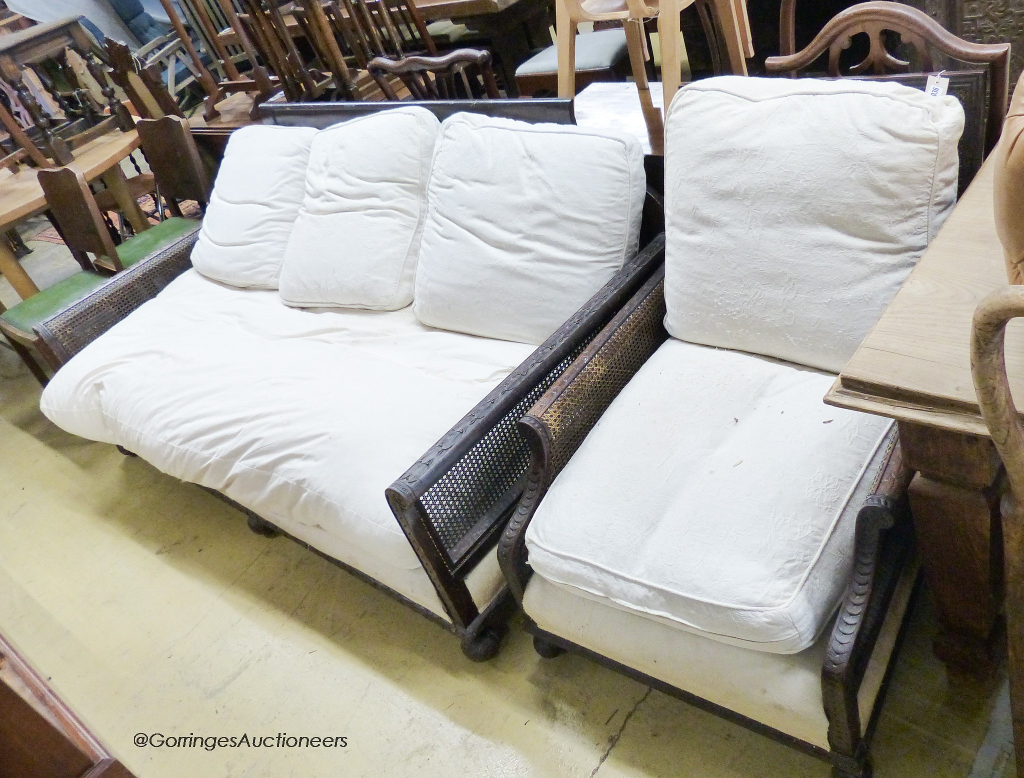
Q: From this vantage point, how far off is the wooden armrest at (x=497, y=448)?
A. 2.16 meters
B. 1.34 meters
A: A
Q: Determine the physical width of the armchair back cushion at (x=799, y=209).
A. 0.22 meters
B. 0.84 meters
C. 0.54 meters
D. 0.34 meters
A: C
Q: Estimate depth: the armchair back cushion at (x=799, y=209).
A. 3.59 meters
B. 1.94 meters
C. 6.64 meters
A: B
